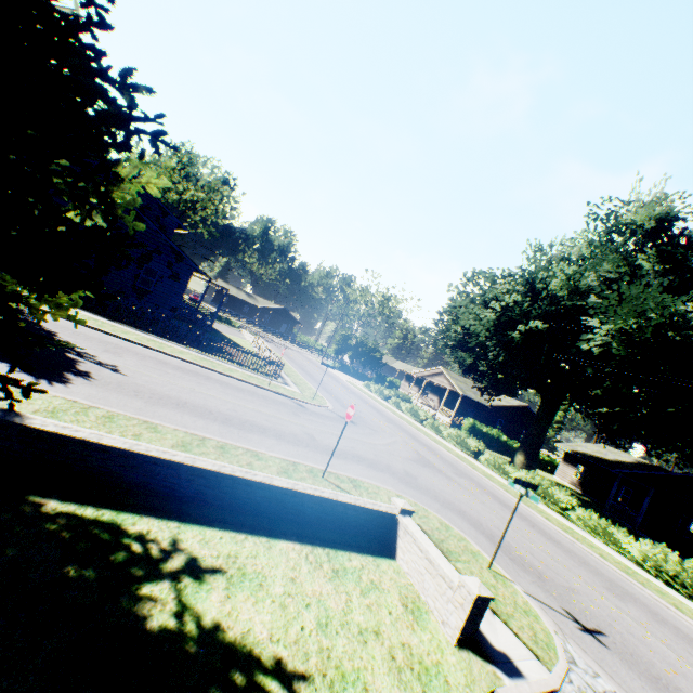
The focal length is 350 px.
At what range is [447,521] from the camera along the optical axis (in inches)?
445

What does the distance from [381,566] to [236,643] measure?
3.72m

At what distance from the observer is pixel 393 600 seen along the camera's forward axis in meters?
6.29

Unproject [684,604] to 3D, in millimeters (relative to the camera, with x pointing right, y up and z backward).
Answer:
(13130, -10021, -13445)

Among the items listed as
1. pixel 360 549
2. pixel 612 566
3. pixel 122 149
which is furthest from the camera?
pixel 612 566

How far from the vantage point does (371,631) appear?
5.34 metres

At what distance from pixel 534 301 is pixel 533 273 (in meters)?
2.15

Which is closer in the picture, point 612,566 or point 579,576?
point 579,576

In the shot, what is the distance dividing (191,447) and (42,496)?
11.0ft

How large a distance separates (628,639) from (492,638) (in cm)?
553

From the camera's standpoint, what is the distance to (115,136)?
4.38m

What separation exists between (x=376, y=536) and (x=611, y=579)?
11.2 meters

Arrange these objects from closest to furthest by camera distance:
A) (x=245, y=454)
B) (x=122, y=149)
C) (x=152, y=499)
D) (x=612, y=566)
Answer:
(x=122, y=149) < (x=152, y=499) < (x=245, y=454) < (x=612, y=566)

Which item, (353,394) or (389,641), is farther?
(353,394)

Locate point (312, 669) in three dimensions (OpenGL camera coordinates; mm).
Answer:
(-425, -4026, -4316)

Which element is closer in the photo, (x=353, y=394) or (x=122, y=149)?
(x=122, y=149)

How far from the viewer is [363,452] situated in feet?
49.3

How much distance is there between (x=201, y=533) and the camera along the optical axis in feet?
19.1

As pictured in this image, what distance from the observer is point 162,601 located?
4332 millimetres

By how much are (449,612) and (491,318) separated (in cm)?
2178

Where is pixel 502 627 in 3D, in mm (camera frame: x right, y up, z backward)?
(3052, -5480, -6758)

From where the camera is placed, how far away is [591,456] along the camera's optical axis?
36812 millimetres

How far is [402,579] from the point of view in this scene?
7035 millimetres
